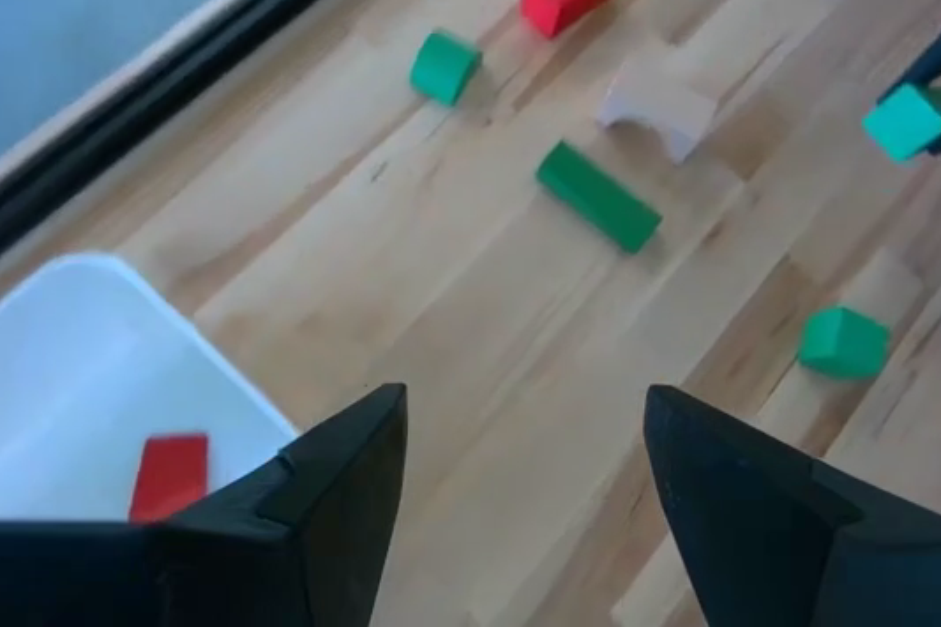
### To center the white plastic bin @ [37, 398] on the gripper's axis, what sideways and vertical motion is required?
It's 23.0 cm to the left and 7.8 cm down.

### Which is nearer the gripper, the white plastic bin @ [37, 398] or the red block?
It would be the red block.

